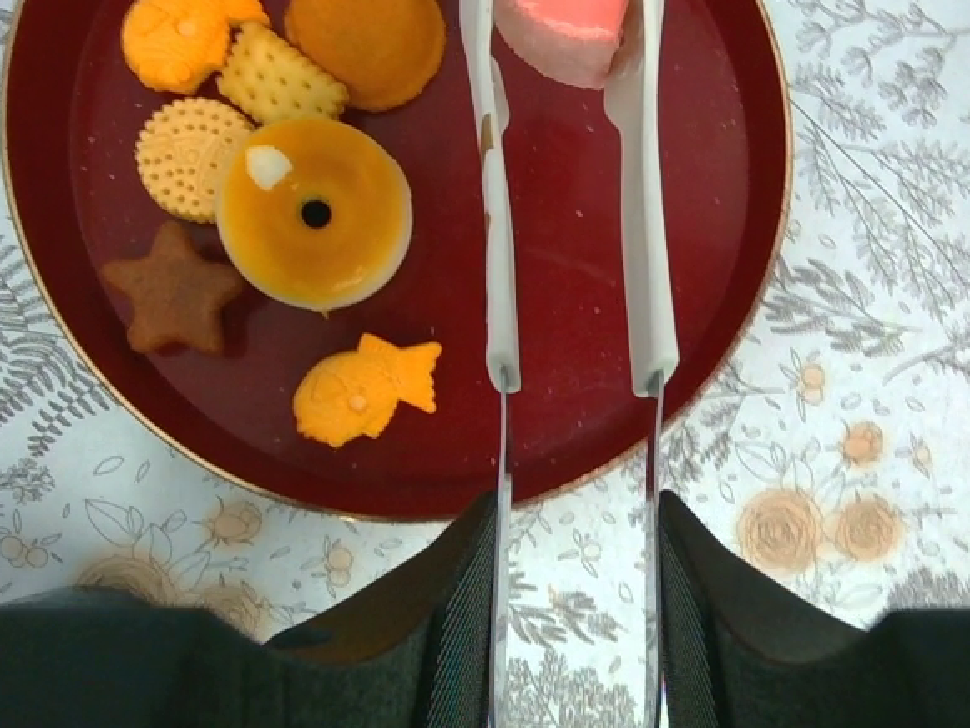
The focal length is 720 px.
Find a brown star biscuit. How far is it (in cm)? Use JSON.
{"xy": [174, 288], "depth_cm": 27.1}
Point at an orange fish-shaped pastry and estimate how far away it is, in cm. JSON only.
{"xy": [364, 388], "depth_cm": 28.2}
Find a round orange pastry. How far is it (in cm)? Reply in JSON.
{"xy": [314, 211], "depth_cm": 27.1}
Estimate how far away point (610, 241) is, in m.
0.31
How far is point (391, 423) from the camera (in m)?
0.30
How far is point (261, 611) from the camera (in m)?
0.30
